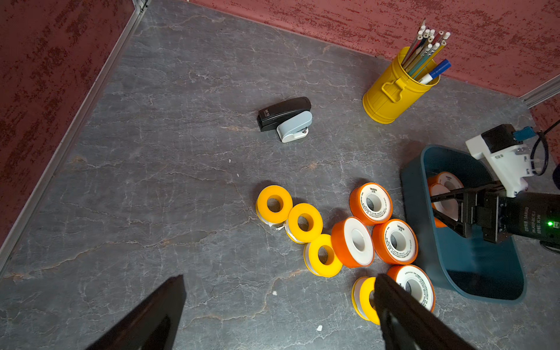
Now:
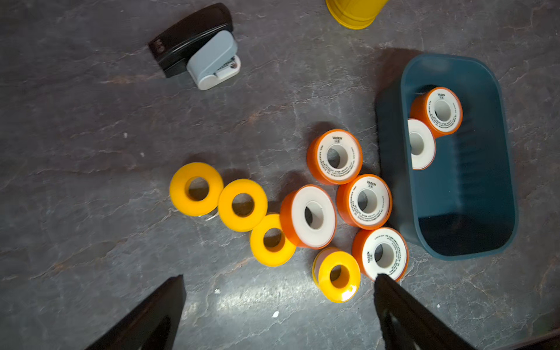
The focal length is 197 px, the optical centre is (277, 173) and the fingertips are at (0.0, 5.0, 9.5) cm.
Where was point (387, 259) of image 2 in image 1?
[416, 295]
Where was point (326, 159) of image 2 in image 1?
[366, 203]
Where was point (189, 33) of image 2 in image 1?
[285, 109]
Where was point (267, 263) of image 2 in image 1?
[320, 272]
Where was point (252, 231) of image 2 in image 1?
[310, 243]
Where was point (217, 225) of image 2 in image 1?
[280, 237]
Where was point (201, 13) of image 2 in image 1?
[295, 100]
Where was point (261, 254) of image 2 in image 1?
[316, 263]
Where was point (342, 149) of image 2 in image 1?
[376, 198]
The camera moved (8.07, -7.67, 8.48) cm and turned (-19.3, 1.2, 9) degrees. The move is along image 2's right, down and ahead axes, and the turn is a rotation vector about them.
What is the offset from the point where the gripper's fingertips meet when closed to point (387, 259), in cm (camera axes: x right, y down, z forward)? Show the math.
In image 1: (416, 295)
Lens distortion: small
With the camera's turn undone = (416, 295) rotated by (19.3, -1.2, -9) degrees = (405, 197)
Shift in y = 197 − 259 = -62 px
Pixels from centre = 197 − 173 = 24 px
Depth = (focal length × move down − pixels from centre × move ahead) ÷ shift = (197 × (-7.67) − 24 × 8.48) ÷ (-62) = (-1510.99 − 203.52) ÷ (-62) = -1714.51 ÷ (-62) = 27.7 cm
Right of the camera ≈ 15.5 cm
Down from the camera ≈ 11.3 cm
Offset = (right, down, depth) − fingertips = (15.5, 11.3, 27.7) − (0.0, 5.0, 9.5) = (15.5, 6.3, 18.2) cm
Between the fingers? no
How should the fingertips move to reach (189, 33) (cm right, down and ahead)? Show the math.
In image 1: (285, 109)
Lens distortion: small
With the camera's turn undone = (285, 109) rotated by (19.3, -1.2, -9) degrees = (264, 23)
Shift in x = 264 − 189 = 75 px
Pixels from centre = 264 − 277 = -13 px
Depth = (focal length × move right − pixels from centre × move ahead) ÷ shift = (197 × 8.07 − (-13) × 8.48) ÷ 75 = (1589.79 − (-110.24)) ÷ 75 = 1700.03 ÷ 75 = 22.7 cm
Right of the camera ≈ -10.2 cm
Down from the camera ≈ -15.1 cm
Offset = (right, down, depth) − fingertips = (-10.2, -15.1, 22.7) − (0.0, 5.0, 9.5) = (-10.2, -20.1, 13.2) cm
Between the fingers? no
